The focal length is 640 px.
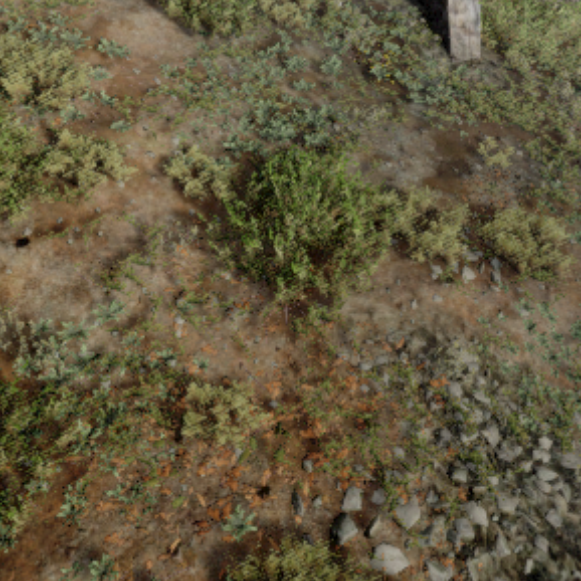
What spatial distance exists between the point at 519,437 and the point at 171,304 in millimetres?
3547

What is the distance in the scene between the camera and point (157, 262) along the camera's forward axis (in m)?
6.70

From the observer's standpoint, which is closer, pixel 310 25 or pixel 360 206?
pixel 360 206

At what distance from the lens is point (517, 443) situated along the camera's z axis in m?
6.34

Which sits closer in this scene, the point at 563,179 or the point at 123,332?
the point at 123,332

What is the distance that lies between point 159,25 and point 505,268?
224 inches

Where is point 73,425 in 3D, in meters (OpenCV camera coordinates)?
(-1.76, 1.04, 5.64)

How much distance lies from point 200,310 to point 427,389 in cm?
234

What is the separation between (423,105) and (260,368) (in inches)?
210

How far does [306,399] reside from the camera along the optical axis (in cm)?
618

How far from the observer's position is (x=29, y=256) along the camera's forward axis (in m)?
6.28

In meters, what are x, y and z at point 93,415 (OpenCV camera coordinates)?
(-1.61, 0.97, 5.67)

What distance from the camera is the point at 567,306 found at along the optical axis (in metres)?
7.51

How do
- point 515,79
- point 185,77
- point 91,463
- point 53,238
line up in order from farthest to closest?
point 515,79
point 185,77
point 53,238
point 91,463

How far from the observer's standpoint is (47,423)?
559cm

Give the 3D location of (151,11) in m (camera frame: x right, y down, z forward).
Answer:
(-1.99, -4.01, 8.76)

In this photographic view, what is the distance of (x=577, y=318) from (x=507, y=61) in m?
5.68

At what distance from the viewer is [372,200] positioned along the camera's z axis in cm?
775

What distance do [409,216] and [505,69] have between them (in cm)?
487

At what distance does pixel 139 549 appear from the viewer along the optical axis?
521 cm

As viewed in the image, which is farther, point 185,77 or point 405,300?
point 185,77

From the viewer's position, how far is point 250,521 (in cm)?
541

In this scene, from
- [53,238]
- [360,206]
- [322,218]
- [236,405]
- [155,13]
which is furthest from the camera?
[155,13]
